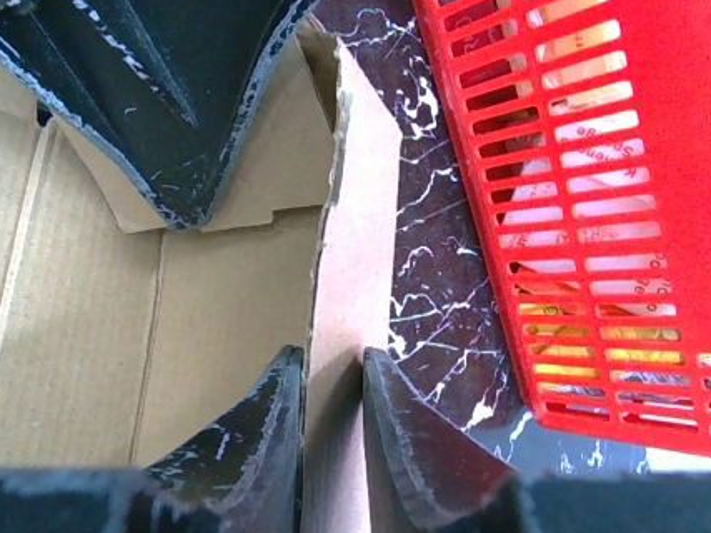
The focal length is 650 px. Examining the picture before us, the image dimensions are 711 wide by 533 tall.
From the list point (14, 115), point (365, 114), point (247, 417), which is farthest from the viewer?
point (14, 115)

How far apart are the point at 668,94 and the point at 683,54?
0.75 inches

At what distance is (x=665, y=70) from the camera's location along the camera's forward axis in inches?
12.31

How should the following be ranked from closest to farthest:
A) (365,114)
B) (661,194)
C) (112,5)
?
(112,5)
(365,114)
(661,194)

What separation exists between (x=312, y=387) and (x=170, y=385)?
9.5cm

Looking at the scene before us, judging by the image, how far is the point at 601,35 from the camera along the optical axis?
1.071 feet

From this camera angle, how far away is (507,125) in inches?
14.93

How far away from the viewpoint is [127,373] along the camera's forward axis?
20.4 centimetres

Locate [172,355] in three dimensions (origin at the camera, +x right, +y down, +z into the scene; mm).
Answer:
(-58, 28, 205)

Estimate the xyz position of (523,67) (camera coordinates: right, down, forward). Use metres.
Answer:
(0.092, -0.109, 0.361)

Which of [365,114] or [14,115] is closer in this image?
[365,114]

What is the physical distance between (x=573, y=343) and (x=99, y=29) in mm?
335

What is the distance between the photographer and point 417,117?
37.9cm

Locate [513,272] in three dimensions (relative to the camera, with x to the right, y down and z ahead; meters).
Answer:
(0.099, 0.004, 0.413)

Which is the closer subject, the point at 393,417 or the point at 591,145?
the point at 393,417

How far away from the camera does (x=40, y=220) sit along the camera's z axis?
0.613ft

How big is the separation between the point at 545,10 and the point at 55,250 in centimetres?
27.1

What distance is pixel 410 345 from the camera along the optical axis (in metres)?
0.345

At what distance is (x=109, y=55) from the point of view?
143 millimetres

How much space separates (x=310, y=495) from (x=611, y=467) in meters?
0.557

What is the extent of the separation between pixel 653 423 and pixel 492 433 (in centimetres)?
9.6

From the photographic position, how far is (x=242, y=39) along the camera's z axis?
0.137 metres

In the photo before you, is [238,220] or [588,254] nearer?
[238,220]
